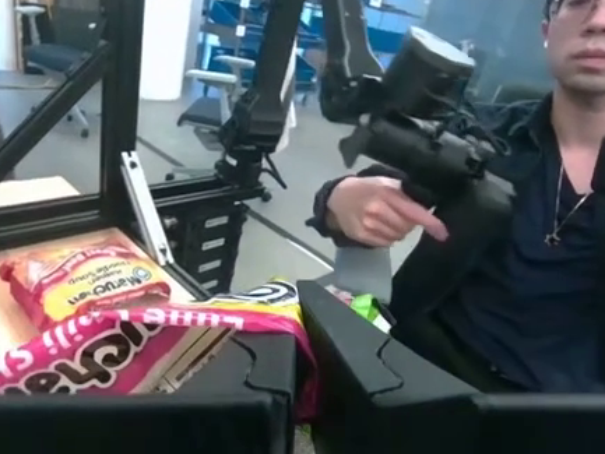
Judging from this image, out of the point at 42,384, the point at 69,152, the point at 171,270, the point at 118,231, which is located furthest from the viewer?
the point at 69,152

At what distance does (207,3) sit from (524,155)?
433.2 cm

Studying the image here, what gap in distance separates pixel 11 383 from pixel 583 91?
773mm

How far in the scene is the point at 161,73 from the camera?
151.63 inches

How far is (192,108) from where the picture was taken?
259.4cm

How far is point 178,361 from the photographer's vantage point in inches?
3.28

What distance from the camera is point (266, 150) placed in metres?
0.76

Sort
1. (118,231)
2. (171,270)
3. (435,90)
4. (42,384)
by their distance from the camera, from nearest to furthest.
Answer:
(42,384) → (435,90) → (171,270) → (118,231)

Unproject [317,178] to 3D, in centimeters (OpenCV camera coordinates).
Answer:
(11.2, -38.7, 361.3)

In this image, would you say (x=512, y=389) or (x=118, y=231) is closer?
(x=118, y=231)

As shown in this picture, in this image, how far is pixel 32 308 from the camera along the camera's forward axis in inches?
15.56

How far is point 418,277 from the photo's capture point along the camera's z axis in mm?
840

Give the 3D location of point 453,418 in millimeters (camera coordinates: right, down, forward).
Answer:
(13, 17, 41)

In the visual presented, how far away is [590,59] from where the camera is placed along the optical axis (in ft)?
2.09

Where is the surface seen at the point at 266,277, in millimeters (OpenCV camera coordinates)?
(-179, 242, 2179)

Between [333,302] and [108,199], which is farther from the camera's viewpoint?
[108,199]

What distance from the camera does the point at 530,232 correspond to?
2.446ft

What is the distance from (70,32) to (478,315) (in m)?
3.68

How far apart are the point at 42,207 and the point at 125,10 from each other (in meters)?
0.27

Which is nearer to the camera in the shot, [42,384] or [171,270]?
[42,384]

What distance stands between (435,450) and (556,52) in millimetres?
760

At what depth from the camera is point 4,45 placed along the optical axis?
3.47 m

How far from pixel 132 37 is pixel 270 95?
244 millimetres
